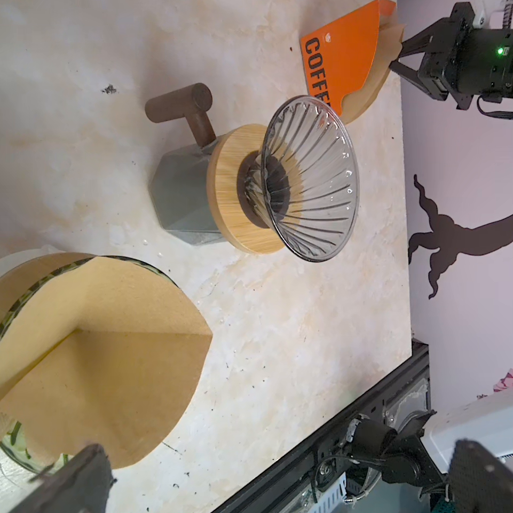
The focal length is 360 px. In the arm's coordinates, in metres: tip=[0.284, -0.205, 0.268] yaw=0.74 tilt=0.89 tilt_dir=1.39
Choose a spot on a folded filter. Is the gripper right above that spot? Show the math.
Folded filter: at (105, 357)
Going straight down, the gripper lands at: (83, 366)
Offset right in the image ≈ 0.013 m
Offset up in the image ≈ 0.003 m
Image right, in the arm's axes = (cos(yaw), sin(yaw)) = (cos(0.74), sin(0.74)) = (0.738, 0.674)
Image up, in the arm's axes = (-sin(yaw), cos(yaw)) = (-0.674, 0.738)
Move = offset right × image right + offset up × image up = 0.013 × (0.738, 0.674) + 0.003 × (-0.674, 0.738) = (0.008, 0.011) m
Goal = tip + move = (0.284, -0.205) + (0.008, 0.011) = (0.292, -0.194) m
Length of the move = √(0.008² + 0.011²) = 0.014 m
Lined up (within 0.02 m)? 0.014 < 0.02, so yes
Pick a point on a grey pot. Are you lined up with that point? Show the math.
Grey pot: at (182, 191)
Going straight down, the gripper lands at: (83, 366)
Offset right in the image ≈ 0.091 m
Offset up in the image ≈ 0.115 m
Image right, in the arm's axes = (cos(yaw), sin(yaw)) = (cos(0.74), sin(0.74)) = (0.738, 0.674)
Image up, in the arm's axes = (-sin(yaw), cos(yaw)) = (-0.674, 0.738)
Move = offset right × image right + offset up × image up = 0.091 × (0.738, 0.674) + 0.115 × (-0.674, 0.738) = (-0.010, 0.146) m
Goal = tip + move = (0.284, -0.205) + (-0.010, 0.146) = (0.274, -0.059) m
Length of the move = √((-0.010)² + 0.146²) = 0.146 m
Lined up (within 0.02 m)? 0.146 ≥ 0.02, so no
